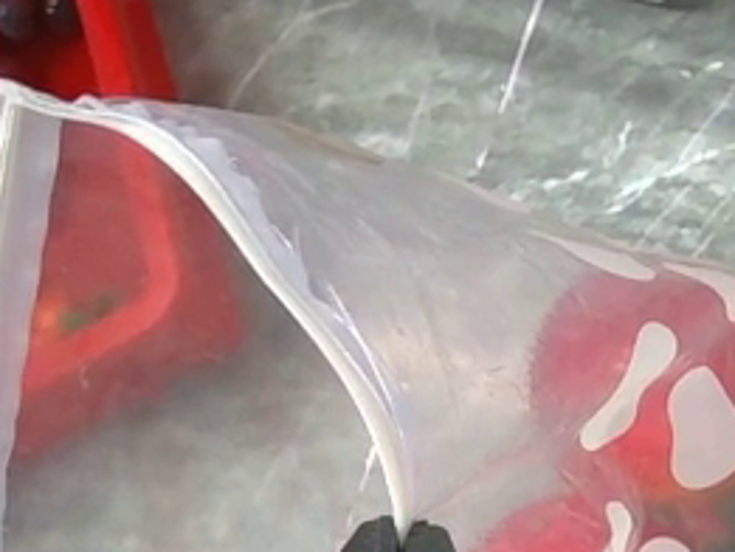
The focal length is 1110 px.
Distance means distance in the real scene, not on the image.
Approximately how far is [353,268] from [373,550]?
0.046 m

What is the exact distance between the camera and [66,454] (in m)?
0.228

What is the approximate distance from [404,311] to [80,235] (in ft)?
0.296

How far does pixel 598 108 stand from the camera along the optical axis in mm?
434

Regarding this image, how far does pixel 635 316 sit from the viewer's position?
0.725ft

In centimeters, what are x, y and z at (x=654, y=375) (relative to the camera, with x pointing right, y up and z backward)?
(5.8, -2.0, -22.0)

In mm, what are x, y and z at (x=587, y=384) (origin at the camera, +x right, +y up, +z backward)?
(41, -20, -203)

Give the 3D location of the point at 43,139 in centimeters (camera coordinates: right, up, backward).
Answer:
(-6.2, 2.6, -22.1)

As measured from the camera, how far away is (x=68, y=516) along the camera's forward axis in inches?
8.90

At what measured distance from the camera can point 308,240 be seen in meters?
0.160

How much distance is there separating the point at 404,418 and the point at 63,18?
448 mm

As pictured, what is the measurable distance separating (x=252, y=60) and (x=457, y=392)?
378 millimetres

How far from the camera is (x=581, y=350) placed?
0.204m

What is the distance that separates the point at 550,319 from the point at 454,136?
0.267m

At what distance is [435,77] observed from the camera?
47.1 centimetres

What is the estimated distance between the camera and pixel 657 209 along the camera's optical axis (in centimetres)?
41.1

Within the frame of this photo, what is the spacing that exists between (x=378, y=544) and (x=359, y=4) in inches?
15.68

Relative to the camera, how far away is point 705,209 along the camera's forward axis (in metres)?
0.402
